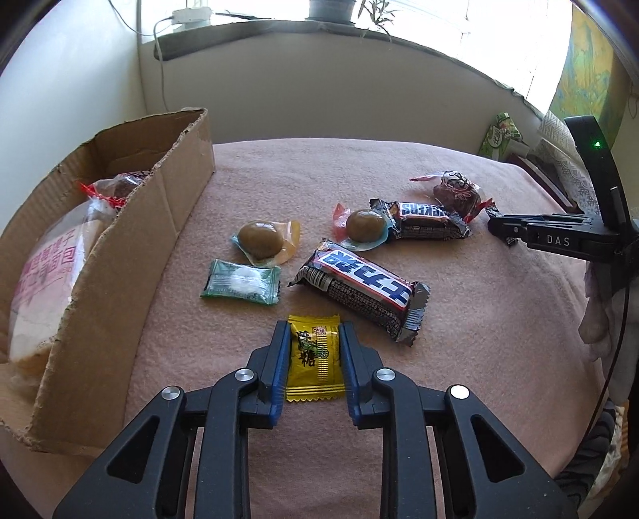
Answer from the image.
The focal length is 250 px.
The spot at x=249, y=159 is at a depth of 229mm.
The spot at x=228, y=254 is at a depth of 153mm.
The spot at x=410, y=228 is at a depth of 169mm.
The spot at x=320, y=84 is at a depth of 526mm.
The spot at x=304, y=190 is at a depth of 203mm.
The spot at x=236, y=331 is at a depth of 123mm.
